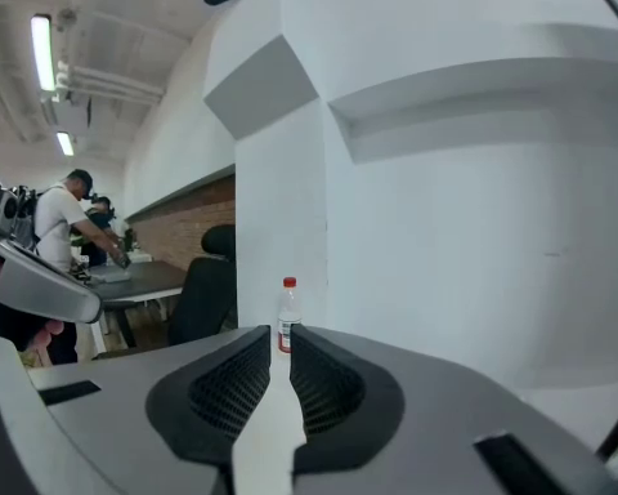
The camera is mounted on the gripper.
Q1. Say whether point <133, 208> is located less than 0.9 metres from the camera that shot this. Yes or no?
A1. No.

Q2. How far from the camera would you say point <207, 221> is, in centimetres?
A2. 110.9 centimetres.

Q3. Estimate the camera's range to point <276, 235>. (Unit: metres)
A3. 0.554 metres.

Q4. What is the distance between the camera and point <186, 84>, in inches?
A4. 39.4 inches.

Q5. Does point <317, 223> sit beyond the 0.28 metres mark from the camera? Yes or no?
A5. Yes.

